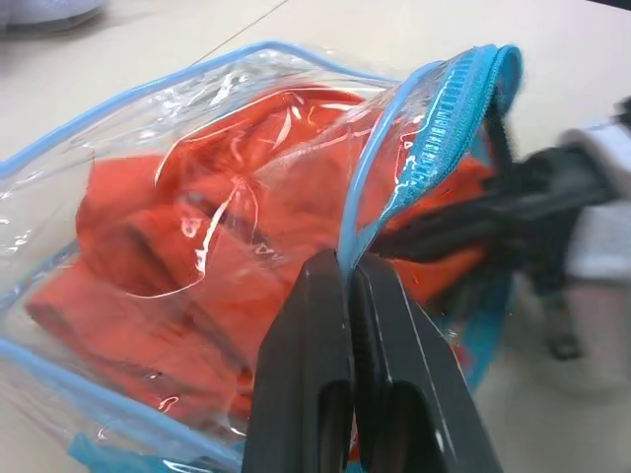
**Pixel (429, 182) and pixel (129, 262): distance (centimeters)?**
Roughly 12.1 cm in a straight line.

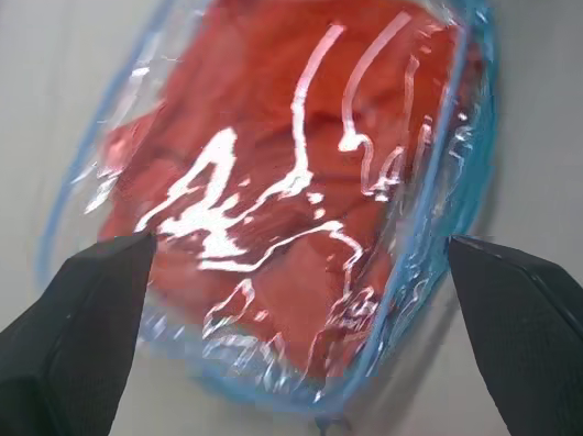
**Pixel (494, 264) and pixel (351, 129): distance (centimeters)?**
Roughly 13.2 cm in a straight line.

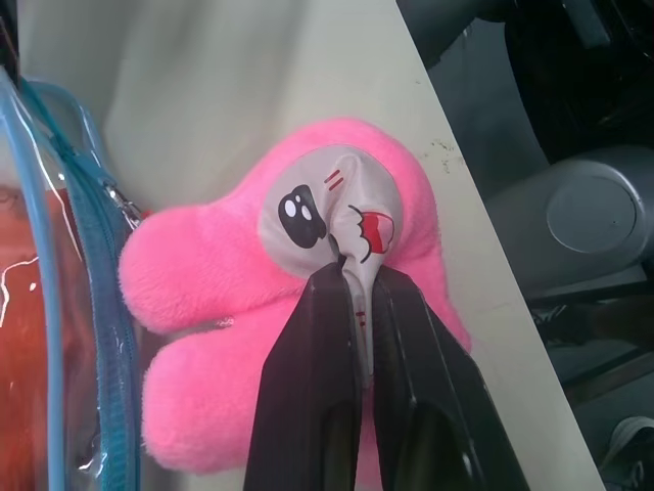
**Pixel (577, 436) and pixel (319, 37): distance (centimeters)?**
Roughly 20.1 cm in a straight line.

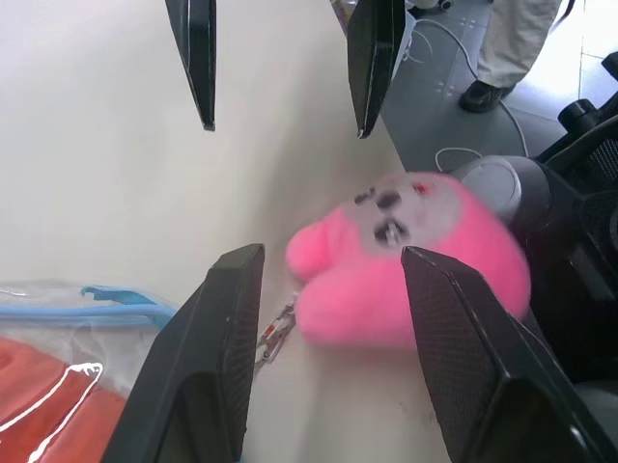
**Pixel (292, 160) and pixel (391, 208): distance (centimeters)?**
Roughly 7.9 cm in a straight line.

